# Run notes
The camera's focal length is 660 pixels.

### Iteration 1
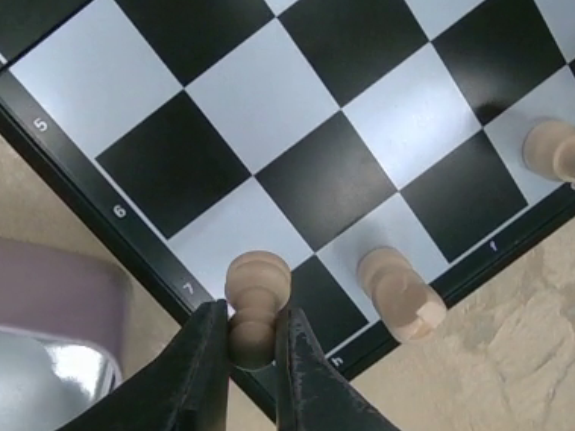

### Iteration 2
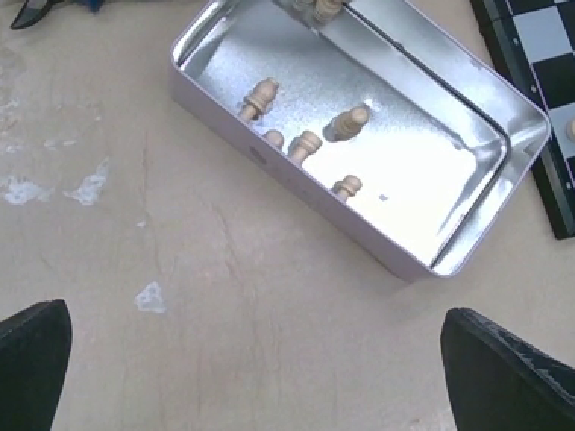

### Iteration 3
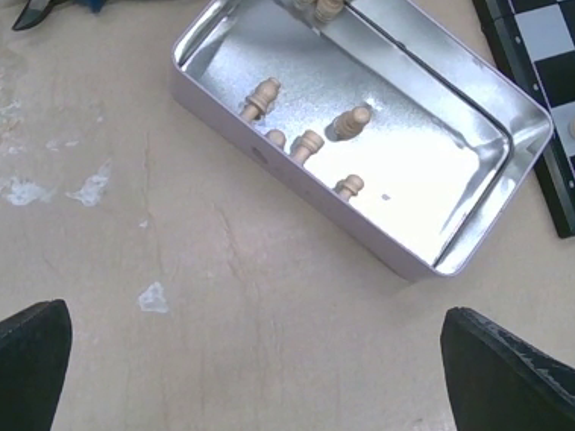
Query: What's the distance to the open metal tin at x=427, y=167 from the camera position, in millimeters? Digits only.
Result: 399
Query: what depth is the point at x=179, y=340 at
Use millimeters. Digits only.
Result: 363
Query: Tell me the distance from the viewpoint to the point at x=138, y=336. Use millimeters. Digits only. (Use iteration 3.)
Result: 359
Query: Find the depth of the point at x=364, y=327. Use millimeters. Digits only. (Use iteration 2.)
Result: 382
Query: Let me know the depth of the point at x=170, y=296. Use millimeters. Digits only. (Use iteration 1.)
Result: 199
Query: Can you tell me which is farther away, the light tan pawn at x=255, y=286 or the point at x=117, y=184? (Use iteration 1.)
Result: point at x=117, y=184
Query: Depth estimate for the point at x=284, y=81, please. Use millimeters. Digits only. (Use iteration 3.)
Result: 390
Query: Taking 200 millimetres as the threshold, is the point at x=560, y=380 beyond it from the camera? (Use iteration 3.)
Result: No.
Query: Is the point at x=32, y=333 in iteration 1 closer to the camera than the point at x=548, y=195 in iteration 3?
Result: Yes.
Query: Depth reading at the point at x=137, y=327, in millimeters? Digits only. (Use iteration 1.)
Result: 218
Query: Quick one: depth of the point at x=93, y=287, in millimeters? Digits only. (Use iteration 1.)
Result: 190
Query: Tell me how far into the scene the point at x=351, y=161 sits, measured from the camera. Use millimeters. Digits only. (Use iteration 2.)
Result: 392
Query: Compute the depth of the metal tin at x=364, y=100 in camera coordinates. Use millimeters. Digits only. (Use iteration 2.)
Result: 399
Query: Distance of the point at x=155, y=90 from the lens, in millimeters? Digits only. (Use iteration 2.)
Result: 378
